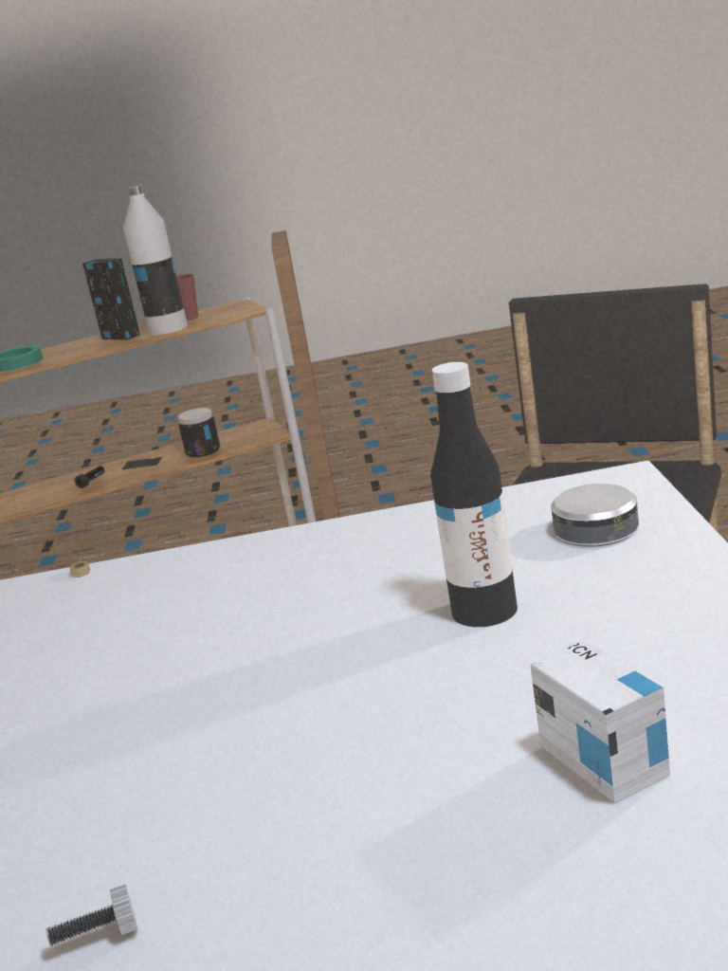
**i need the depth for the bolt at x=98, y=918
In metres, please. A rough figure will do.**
0.69 m

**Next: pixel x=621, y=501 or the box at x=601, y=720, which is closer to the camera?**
The box at x=601, y=720

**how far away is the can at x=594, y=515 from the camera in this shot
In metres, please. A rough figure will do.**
1.08 m

